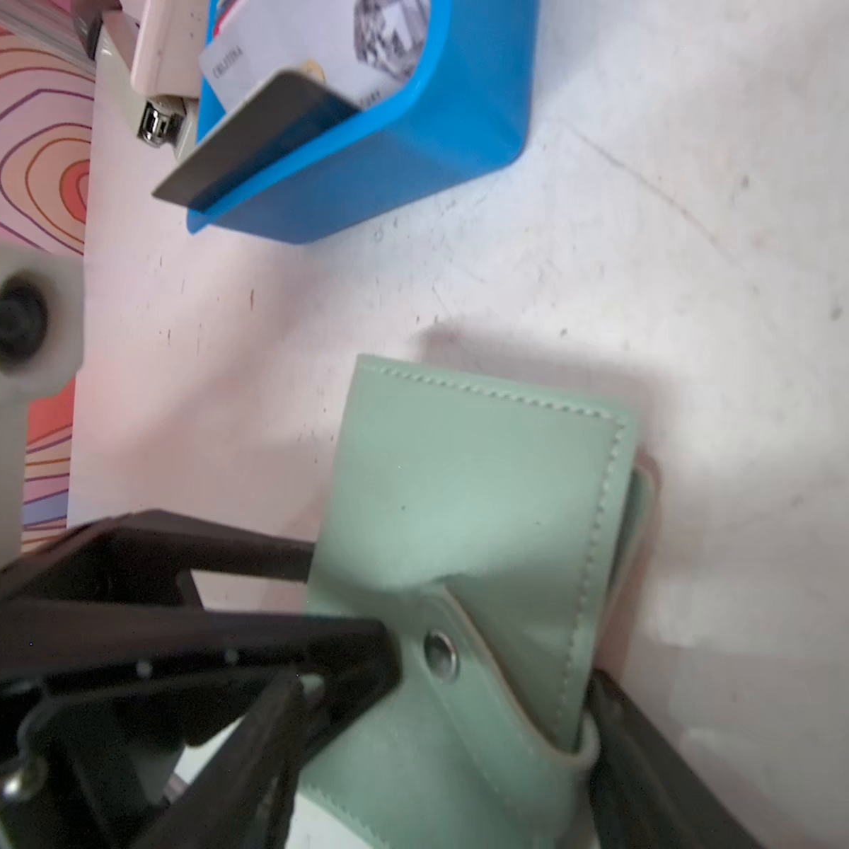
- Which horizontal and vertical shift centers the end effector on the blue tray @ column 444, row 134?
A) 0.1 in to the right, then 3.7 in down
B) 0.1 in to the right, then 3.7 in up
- B) 0.1 in to the right, then 3.7 in up
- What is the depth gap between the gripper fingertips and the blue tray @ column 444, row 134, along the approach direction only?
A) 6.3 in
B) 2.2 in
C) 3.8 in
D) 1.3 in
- B) 2.2 in
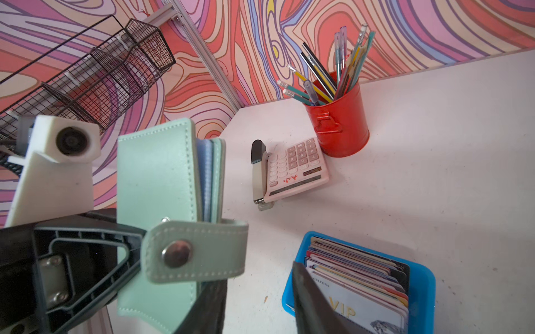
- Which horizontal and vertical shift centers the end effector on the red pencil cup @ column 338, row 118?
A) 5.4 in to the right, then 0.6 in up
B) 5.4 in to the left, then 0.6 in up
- A) 5.4 in to the right, then 0.6 in up
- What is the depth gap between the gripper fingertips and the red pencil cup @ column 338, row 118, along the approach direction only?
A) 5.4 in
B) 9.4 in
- B) 9.4 in
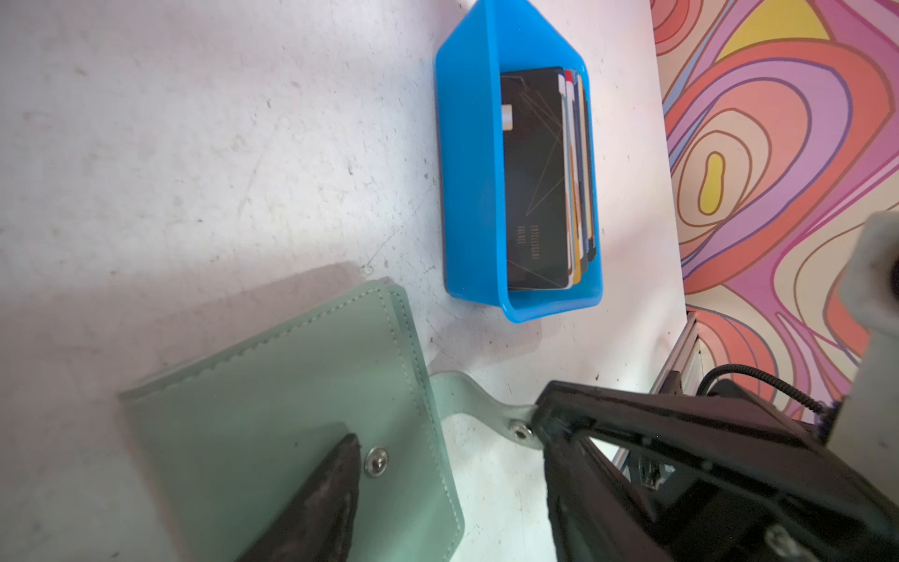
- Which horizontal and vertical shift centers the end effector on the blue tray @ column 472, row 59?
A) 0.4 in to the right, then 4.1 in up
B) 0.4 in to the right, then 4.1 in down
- A) 0.4 in to the right, then 4.1 in up
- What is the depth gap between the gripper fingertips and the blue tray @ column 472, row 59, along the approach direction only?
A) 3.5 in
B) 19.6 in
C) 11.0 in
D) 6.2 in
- A) 3.5 in
